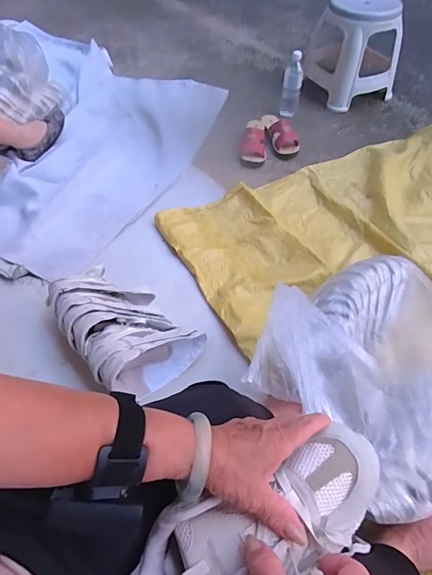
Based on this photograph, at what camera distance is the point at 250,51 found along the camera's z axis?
1839 millimetres

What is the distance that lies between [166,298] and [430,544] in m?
0.678

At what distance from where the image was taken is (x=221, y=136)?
4.263ft

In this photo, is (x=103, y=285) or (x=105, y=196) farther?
(x=105, y=196)

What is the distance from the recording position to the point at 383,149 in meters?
1.322

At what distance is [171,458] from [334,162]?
4.057ft

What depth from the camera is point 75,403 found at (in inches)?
10.96

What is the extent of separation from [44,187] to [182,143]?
18.23 inches

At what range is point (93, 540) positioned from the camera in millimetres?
314

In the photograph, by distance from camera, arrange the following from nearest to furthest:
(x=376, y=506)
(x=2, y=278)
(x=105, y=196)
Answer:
(x=376, y=506), (x=2, y=278), (x=105, y=196)

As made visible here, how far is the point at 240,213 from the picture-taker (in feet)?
3.722

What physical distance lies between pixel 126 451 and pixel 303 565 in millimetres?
189

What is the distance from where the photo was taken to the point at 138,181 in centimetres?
119.9

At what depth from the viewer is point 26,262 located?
104.2cm

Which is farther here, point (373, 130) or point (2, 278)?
point (373, 130)

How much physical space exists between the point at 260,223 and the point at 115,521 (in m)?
0.905

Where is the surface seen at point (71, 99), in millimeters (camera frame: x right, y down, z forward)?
(-536, -698, 1441)

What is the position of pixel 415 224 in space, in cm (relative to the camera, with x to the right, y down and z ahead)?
(56.2, -17.7, 111.5)

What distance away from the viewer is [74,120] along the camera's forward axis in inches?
55.67

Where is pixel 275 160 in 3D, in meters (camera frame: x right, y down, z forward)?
(0.197, -0.422, 1.307)

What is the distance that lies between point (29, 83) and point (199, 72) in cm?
69.0

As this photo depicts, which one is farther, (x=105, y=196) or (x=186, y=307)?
(x=105, y=196)

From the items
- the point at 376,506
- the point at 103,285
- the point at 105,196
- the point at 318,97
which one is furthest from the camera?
the point at 318,97
